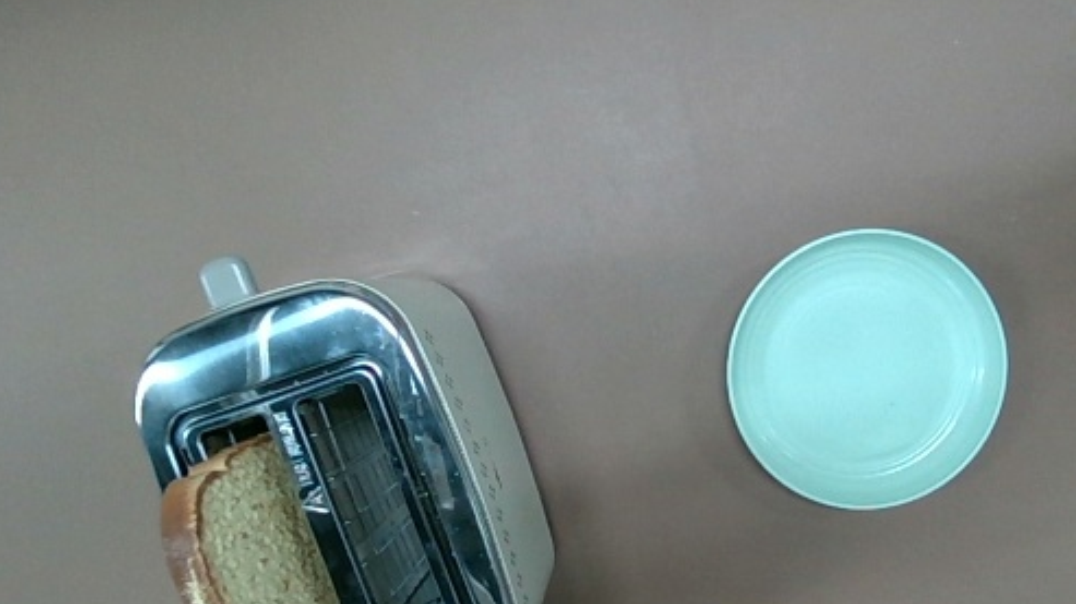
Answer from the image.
Looking at the picture, what's the actual width of the pale green plate?
approx. 19.9 cm
Checking: how far is the slice at pixel [245, 561] from the toaster at pixel [372, 380]?
approx. 10.5 cm
